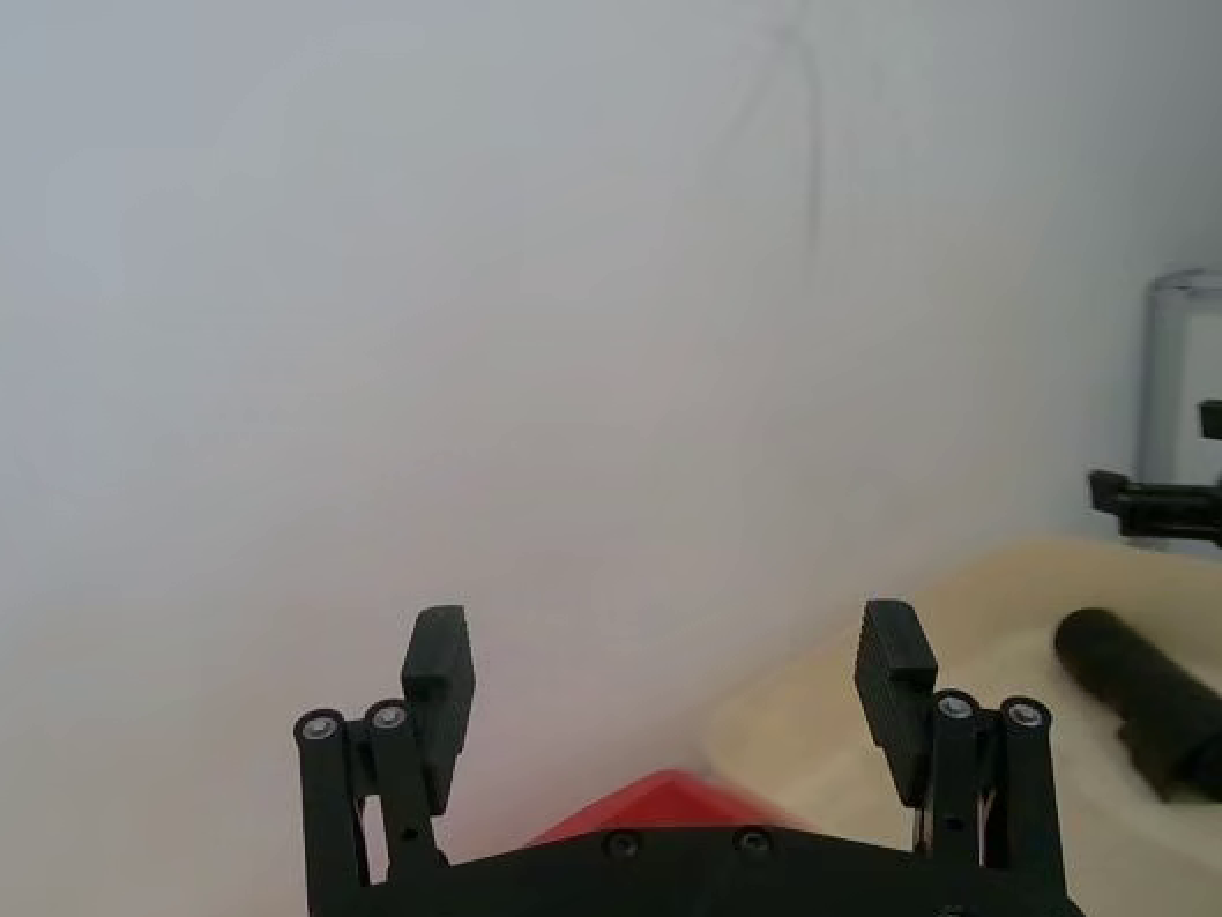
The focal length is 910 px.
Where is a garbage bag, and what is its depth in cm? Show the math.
Position in the image: (1165, 707)
Endpoints: (1127, 751), (1189, 673)
Apparent span = √((1189 - 1127)² + (751 - 673)²) = 100 px
Real span ≈ 6.2 cm
Depth = focal length × real span / apparent span = 910 × 6.2 / 100 = 56.4 cm
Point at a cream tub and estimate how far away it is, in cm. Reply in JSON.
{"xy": [985, 606], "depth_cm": 70.4}
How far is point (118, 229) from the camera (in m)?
0.311
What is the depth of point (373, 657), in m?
0.414
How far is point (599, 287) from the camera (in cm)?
44.5
